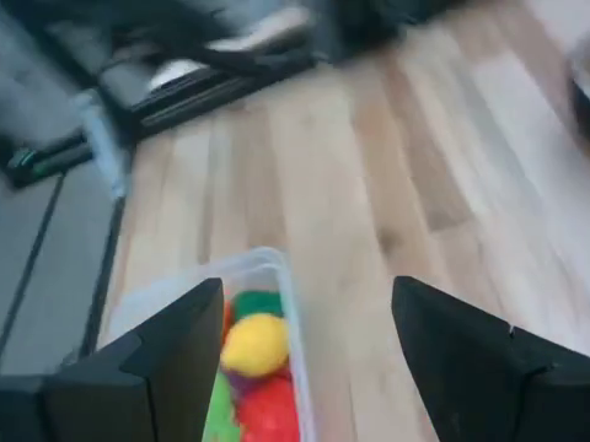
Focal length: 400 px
How far is the tupperware at (272, 285) from the spot at pixel (396, 141)?
A. 19.8 cm B. 60.2 cm C. 34.5 cm D. 104.9 cm
Answer:
A
Estimate the extra distance from the camera to the spot at pixel (484, 124) compared with the tupperware at (272, 285).
A. 5.5 cm B. 2.8 cm
Answer:
A
Distance to the spot at pixel (323, 394) exceeds distance to the spot at pixel (449, 420) by how much?
A. 35.8 cm B. 22.8 cm
Answer:
B
